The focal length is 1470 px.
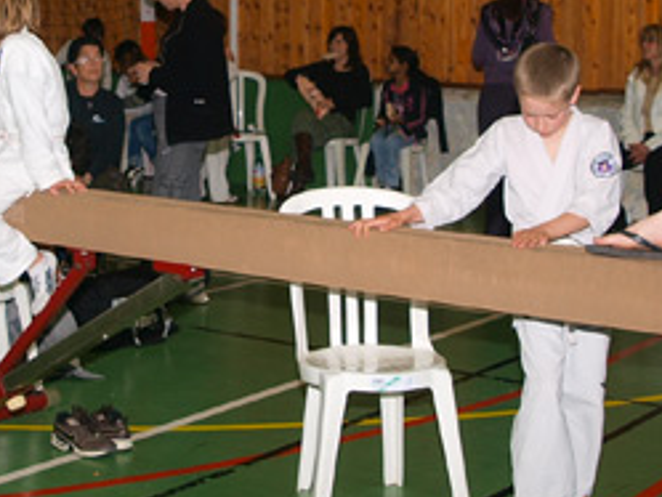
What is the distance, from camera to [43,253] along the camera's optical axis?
17.2ft

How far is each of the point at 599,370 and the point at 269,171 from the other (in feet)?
24.5

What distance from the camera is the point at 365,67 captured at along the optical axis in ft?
34.6

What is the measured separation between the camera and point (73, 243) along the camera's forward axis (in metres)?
4.36

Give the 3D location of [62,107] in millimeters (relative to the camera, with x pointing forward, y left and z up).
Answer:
(4699, 870, 455)

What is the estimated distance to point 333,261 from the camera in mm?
3701

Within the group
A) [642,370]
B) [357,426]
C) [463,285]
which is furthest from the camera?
[642,370]

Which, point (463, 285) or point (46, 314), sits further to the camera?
point (46, 314)

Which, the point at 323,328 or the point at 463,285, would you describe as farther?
the point at 323,328

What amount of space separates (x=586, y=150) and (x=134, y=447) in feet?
6.36

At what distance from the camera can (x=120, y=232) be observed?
4.19 meters

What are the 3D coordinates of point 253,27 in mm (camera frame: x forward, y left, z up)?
(11666, 610, 1760)

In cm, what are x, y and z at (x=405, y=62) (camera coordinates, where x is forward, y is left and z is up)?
(996, -50, 125)

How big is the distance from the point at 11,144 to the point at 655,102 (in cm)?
494

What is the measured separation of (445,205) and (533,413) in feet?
1.84

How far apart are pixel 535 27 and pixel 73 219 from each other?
3.44m

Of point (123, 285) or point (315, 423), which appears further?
point (123, 285)

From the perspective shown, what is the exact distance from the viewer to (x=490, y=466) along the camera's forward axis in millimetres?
4864

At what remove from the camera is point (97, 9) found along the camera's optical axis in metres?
12.4

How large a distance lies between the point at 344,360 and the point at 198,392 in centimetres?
162

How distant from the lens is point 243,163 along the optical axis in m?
11.9

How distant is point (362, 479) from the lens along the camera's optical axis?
4679mm

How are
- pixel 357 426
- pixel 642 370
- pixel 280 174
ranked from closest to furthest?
pixel 357 426, pixel 642 370, pixel 280 174
